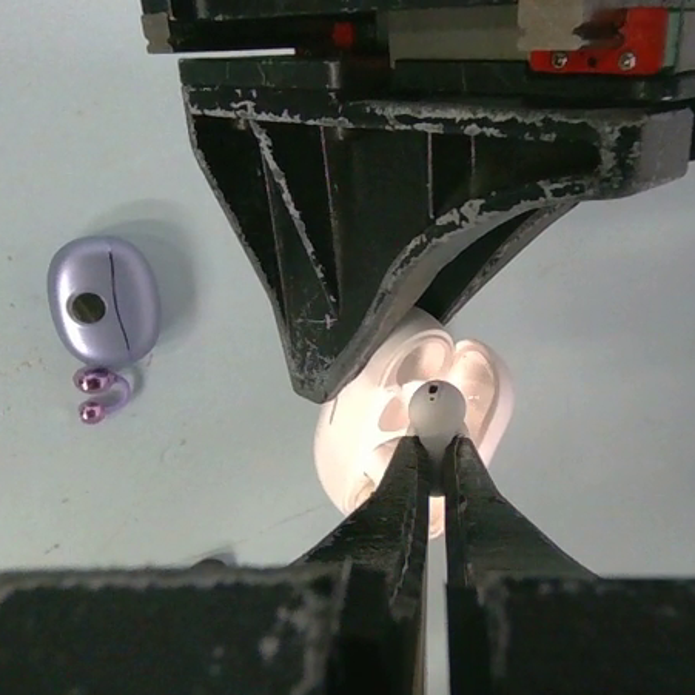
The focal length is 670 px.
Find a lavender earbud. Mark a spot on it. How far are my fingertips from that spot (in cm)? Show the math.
Where the fingertips would meet: at (439, 449), depth: about 14.9 cm
Lavender earbud: at (93, 378), depth: about 33.0 cm
Ahead = object depth - fingertip depth = 33.0 - 14.9 = 18.1 cm
Right of the fingertips: about -17.4 cm
Down from the fingertips: about -1.4 cm
Total distance = sqrt(ahead^2 + right^2 + down^2) = sqrt(18.1^2 + (-17.4)^2 + (-1.4)^2) = 25.1 cm
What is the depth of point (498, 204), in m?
0.10
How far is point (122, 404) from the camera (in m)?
0.34
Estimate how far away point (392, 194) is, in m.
0.13
